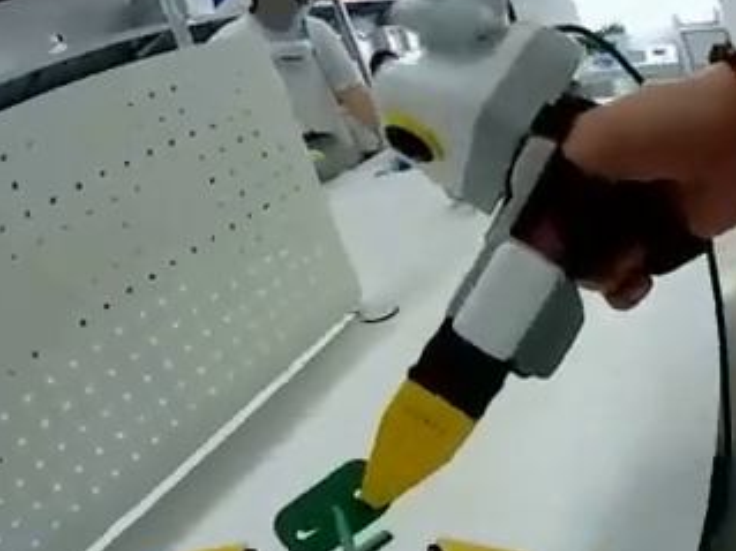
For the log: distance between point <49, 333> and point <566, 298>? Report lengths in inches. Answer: 14.6 inches
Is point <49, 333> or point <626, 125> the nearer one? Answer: point <626, 125>
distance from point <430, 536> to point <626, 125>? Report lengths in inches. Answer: 10.2 inches
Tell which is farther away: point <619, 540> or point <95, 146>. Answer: point <95, 146>
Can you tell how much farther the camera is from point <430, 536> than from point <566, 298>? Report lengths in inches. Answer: 5.4 inches
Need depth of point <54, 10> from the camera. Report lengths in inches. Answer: 89.5 inches
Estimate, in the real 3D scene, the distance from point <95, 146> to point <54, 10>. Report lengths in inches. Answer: 119.0 inches
